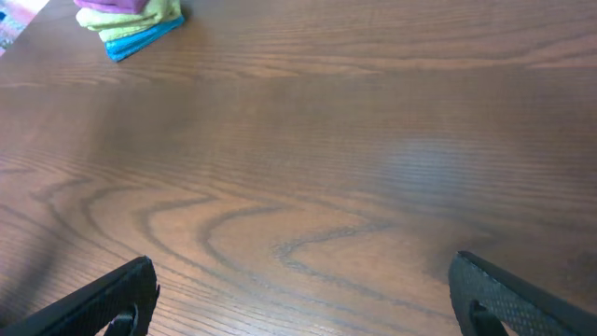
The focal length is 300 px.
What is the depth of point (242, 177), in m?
0.349
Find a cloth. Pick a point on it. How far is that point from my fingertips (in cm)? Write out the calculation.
Where the fingertips would meet: pixel (295, 277), depth ≈ 9.5 cm
Cloth: pixel (117, 26), depth ≈ 51.4 cm
Forward = object depth − fingertip depth = 51.4 − 9.5 = 41.9 cm
Right of the fingertips ≈ -30.6 cm
Down from the fingertips ≈ -27.5 cm
Straight-line distance = √(forward² + right² + down²) = √(41.9² + (-30.6)² + (-27.5)²) = 58.7 cm
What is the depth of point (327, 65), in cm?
38.8
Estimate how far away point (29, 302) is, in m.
0.364
